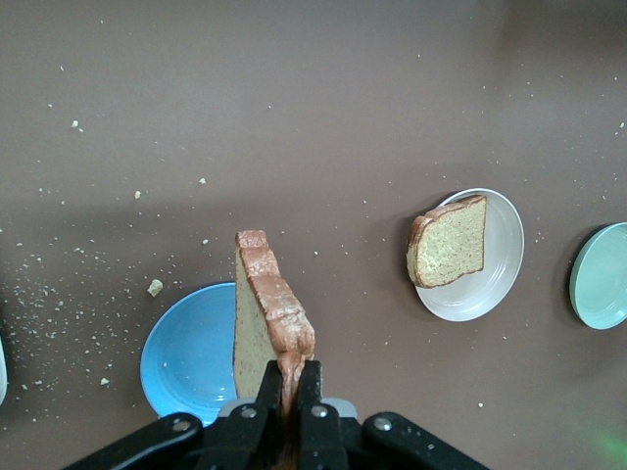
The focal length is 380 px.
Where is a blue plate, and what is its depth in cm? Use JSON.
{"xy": [600, 269], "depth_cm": 67.0}
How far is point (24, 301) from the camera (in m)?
0.382
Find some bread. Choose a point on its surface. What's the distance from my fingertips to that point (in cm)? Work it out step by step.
Where the fingertips would meet: at (293, 382), depth ≈ 16.4 cm
Bread: at (447, 237), depth ≈ 50.0 cm
Forward = object depth - fingertip depth = 50.0 - 16.4 = 33.6 cm
Right of the fingertips ≈ 18.2 cm
Down from the fingertips ≈ -6.5 cm
Straight-line distance = √(forward² + right² + down²) = √(33.6² + 18.2² + (-6.5)²) = 38.8 cm
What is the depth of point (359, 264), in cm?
50.9
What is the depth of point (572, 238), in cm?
64.2
